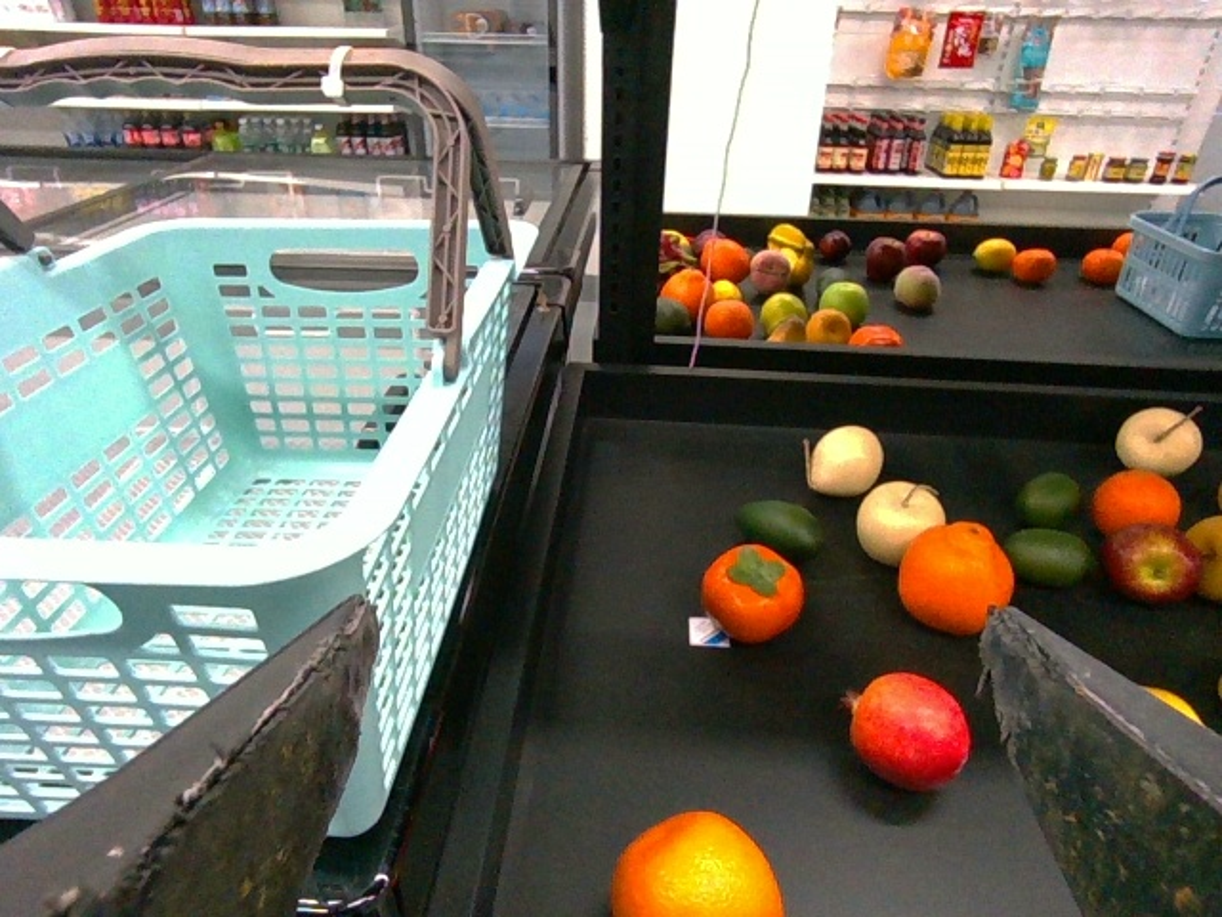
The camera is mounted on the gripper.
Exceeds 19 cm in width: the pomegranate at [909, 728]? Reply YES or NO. NO
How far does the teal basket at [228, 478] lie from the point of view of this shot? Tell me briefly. Close to 57 cm.
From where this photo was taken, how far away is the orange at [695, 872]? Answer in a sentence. Its depth is about 43 cm.
